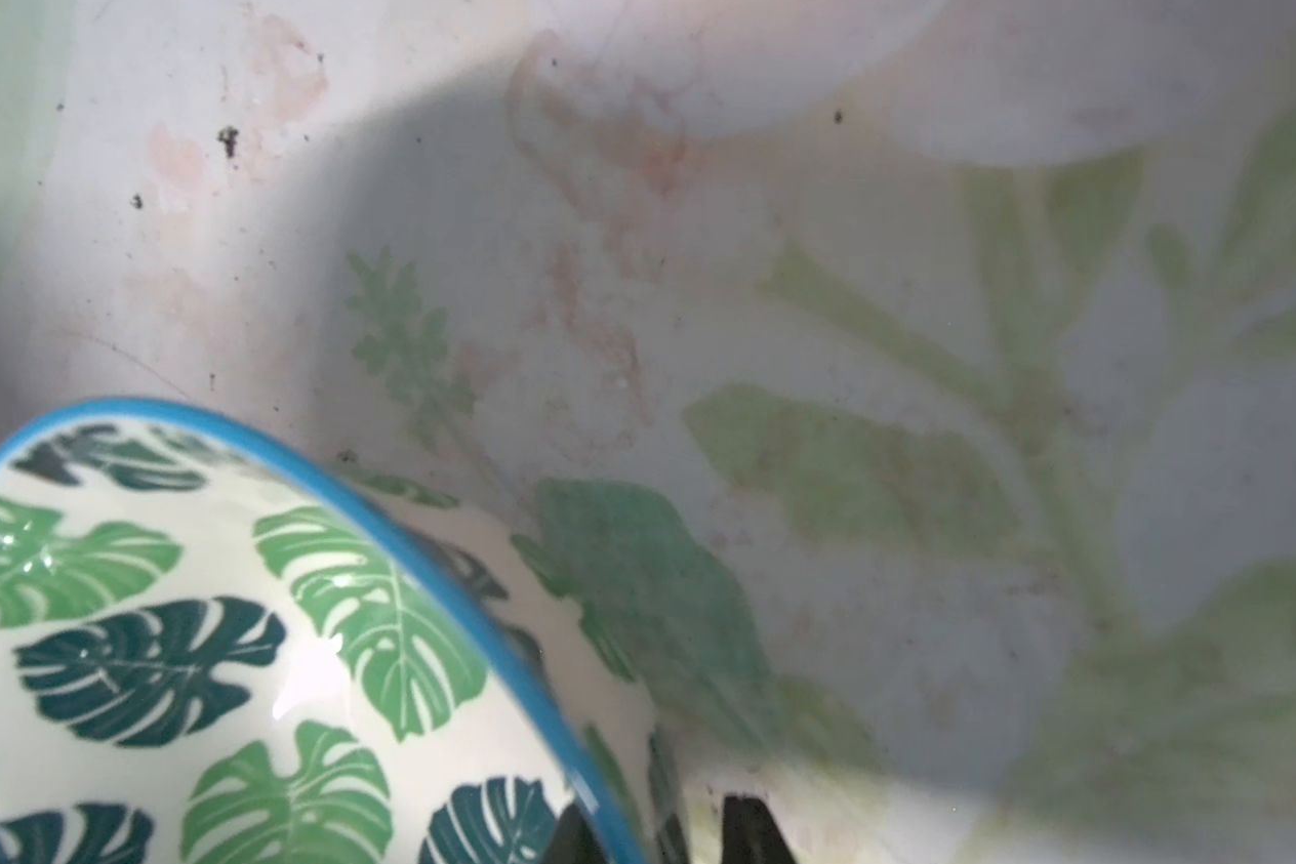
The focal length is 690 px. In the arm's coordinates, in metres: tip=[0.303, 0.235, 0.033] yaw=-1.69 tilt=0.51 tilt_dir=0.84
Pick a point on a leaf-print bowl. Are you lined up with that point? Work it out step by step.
Leaf-print bowl: at (256, 789)
Where the gripper would land: (701, 746)
Error right in the image ≈ -0.079 m
Error up in the image ≈ -0.018 m
Image right, in the arm's axes = (cos(yaw), sin(yaw)) = (cos(-1.69), sin(-1.69)) = (-0.119, -0.993)
Image up, in the arm's axes = (-sin(yaw), cos(yaw)) = (0.993, -0.119)
Move = error right × image right + error up × image up = -0.079 × (-0.119, -0.993) + (-0.018) × (0.993, -0.119) = (-0.008, 0.081) m
Goal = tip + move = (0.303, 0.235) + (-0.008, 0.081) = (0.295, 0.316) m
Length of the move = √((-0.008)² + 0.081²) = 0.081 m
Lined up (within 0.02 m)? 0.081 ≥ 0.02, so no
